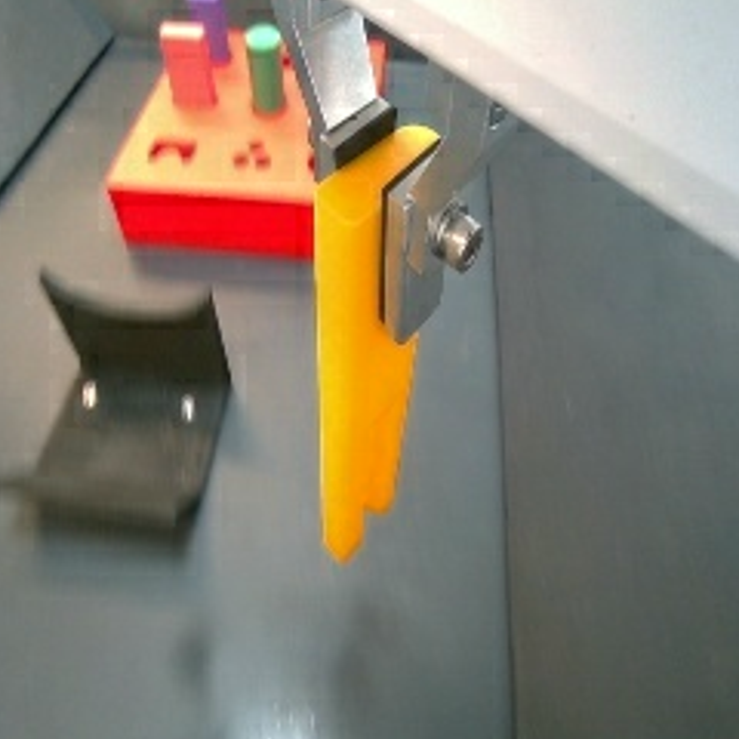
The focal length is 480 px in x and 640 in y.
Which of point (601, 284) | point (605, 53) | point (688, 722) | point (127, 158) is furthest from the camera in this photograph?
point (127, 158)

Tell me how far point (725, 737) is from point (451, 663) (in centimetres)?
13.1

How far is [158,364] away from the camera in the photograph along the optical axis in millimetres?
358

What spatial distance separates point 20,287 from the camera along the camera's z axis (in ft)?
1.365

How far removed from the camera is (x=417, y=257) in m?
0.129

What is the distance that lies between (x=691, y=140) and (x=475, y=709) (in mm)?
268

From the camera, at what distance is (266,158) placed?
43.3 cm

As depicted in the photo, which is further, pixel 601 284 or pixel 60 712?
pixel 601 284

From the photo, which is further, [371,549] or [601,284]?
[601,284]

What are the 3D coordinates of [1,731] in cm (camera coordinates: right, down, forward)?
(-20.2, 14.9, 25.6)

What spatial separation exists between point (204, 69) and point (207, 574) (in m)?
0.348

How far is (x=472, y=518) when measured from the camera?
326 millimetres

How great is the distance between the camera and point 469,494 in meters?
0.335

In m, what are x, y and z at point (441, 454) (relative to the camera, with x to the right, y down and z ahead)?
(0.052, 0.046, 0.349)

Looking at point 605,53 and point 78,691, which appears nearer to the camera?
point 605,53

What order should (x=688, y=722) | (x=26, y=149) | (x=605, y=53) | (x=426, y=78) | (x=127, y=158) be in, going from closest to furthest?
(x=605, y=53) < (x=688, y=722) < (x=127, y=158) < (x=26, y=149) < (x=426, y=78)

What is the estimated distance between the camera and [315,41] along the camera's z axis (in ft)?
0.395

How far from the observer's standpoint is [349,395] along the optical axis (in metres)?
0.173

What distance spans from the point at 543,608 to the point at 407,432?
12.9 centimetres

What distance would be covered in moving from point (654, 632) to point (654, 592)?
0.047 ft

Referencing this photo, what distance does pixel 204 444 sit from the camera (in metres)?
0.338

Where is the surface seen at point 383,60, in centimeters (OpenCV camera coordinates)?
(1.5, -25.4, 52.7)

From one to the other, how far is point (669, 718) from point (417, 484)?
169 millimetres
